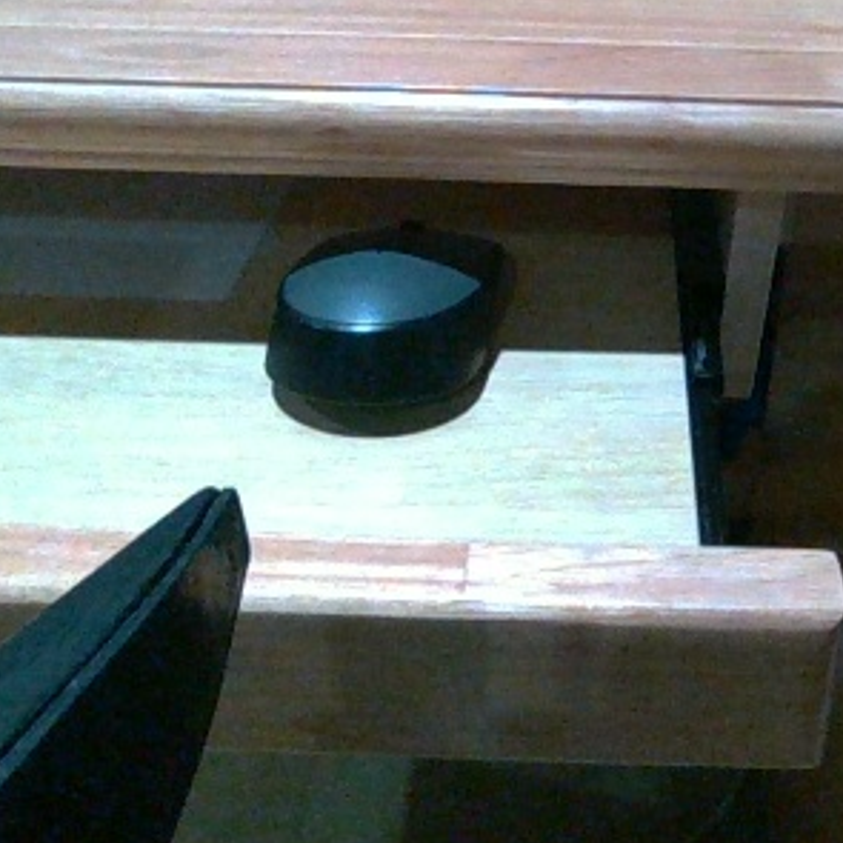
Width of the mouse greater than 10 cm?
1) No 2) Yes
1
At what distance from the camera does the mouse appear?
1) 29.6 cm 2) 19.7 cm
1
